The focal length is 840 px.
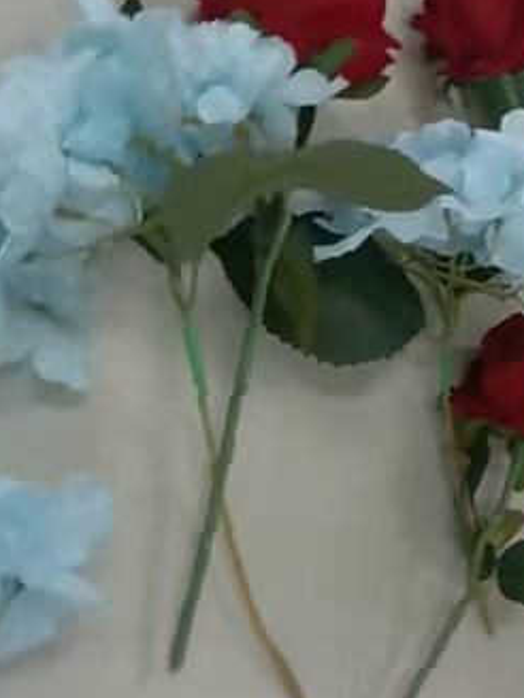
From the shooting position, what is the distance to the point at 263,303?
35.5 cm

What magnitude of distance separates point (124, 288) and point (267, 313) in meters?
0.06

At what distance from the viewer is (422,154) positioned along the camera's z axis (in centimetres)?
37.3

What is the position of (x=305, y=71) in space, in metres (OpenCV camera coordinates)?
(0.017, -0.110, 0.320)

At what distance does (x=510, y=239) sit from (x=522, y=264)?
1.5cm

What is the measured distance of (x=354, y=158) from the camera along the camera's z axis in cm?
24.4

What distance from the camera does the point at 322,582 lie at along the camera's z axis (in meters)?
0.41

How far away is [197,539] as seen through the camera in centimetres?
37.0

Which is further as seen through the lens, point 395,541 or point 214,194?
point 395,541

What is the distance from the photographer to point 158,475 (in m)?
0.36

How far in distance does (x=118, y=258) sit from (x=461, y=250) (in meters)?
0.16

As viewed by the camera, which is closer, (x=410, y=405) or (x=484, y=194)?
(x=484, y=194)

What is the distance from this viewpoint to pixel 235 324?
1.260 feet

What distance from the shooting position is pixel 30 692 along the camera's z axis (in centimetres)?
32.8

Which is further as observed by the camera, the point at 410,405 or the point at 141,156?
the point at 410,405

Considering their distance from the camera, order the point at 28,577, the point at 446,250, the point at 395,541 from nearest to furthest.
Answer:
the point at 28,577 < the point at 446,250 < the point at 395,541

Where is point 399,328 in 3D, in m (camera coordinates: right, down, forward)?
(0.066, -0.010, 0.396)

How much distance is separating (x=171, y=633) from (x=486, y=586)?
0.19 metres

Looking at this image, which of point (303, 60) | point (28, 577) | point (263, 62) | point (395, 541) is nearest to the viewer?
point (28, 577)

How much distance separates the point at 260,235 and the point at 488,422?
164 mm

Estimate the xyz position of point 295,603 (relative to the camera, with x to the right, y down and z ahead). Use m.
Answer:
(0.016, 0.117, 0.400)

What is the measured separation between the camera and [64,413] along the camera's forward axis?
337 millimetres
